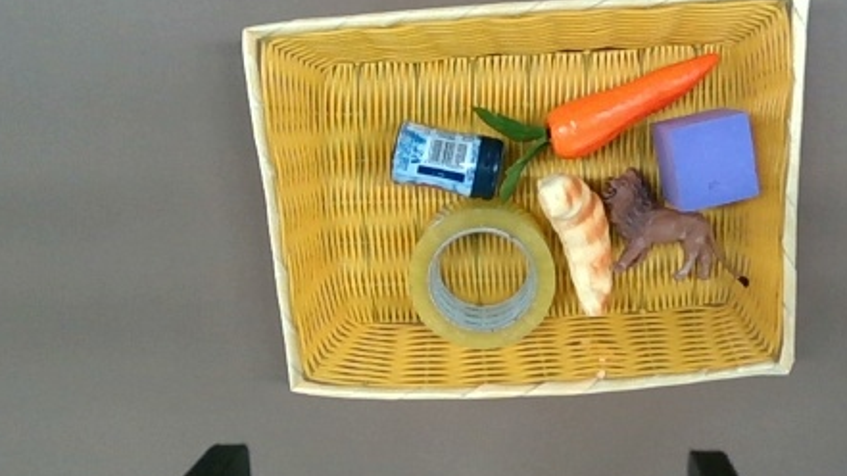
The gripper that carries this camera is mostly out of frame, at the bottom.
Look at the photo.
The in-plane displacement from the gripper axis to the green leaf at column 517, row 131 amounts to 0.9 centimeters to the right and 6.2 centimeters up.
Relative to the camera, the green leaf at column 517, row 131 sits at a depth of 56.3 centimeters.
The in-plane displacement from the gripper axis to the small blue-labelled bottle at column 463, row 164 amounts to 3.0 centimeters to the left and 3.9 centimeters up.
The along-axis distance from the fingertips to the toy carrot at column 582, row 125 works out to 39.4 centimeters.
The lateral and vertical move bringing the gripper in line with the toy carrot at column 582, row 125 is 5.7 centimeters to the right and 6.7 centimeters up.
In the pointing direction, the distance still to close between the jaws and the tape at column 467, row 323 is 40.6 centimeters.
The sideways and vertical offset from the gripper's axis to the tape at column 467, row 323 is 3.0 centimeters to the left and 8.6 centimeters down.
